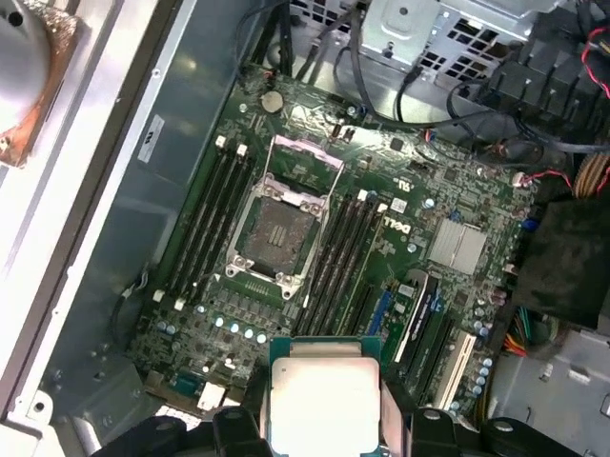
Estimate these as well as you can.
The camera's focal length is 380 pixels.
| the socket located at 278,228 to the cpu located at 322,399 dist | 8.5 inches. |
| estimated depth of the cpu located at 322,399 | 5.8 inches. |
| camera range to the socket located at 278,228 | 13.7 inches. |
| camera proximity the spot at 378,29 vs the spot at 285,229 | The spot at 378,29. |
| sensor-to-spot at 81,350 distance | 10.1 inches. |
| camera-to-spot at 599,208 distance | 10.8 inches. |
